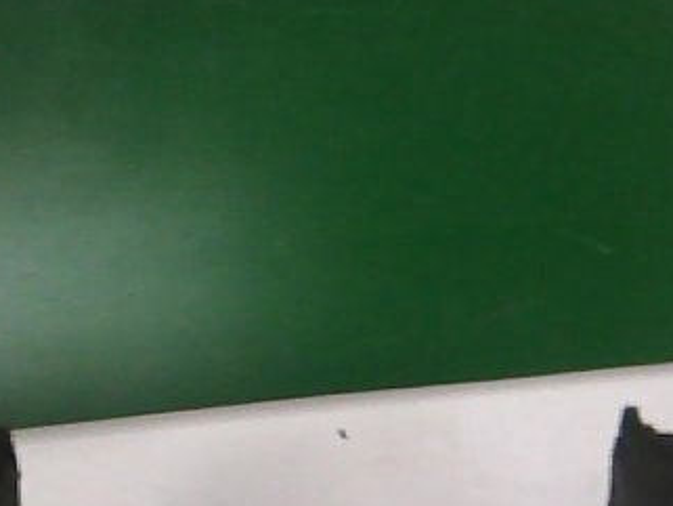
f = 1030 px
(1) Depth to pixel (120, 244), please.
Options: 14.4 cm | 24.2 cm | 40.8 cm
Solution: 24.2 cm
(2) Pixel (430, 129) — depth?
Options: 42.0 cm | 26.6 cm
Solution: 26.6 cm
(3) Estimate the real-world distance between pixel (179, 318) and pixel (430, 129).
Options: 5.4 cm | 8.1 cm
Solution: 8.1 cm
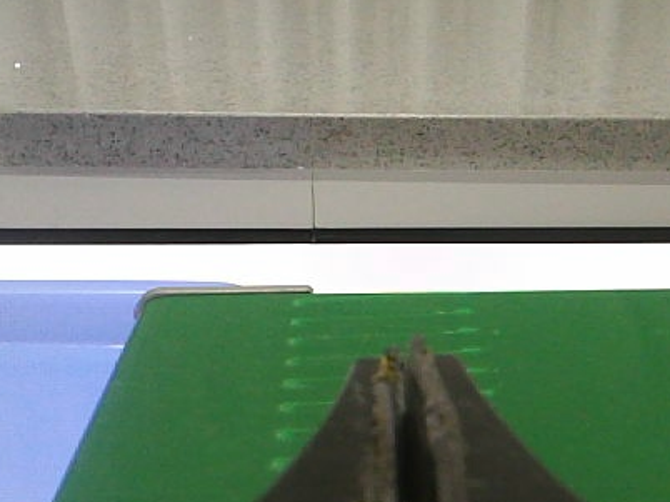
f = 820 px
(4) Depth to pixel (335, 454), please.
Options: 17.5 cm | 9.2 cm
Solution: 9.2 cm
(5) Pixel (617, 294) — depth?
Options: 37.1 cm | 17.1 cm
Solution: 37.1 cm
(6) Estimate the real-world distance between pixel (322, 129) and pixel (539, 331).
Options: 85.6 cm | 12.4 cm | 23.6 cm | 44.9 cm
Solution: 23.6 cm
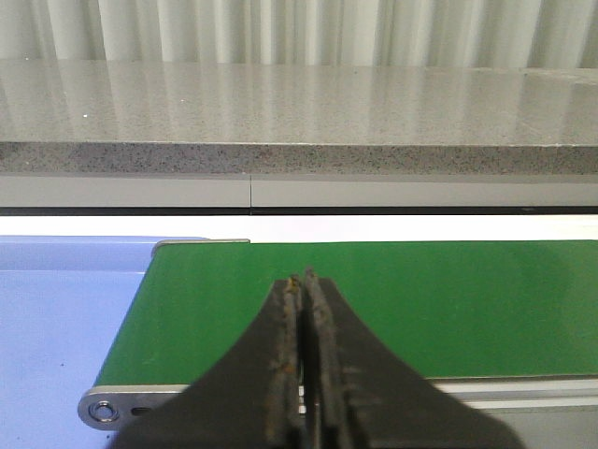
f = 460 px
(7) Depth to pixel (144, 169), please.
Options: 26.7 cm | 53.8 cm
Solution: 53.8 cm
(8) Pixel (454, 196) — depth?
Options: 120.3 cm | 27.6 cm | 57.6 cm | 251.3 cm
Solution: 57.6 cm
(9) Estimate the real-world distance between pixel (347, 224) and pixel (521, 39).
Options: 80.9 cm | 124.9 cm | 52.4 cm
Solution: 80.9 cm
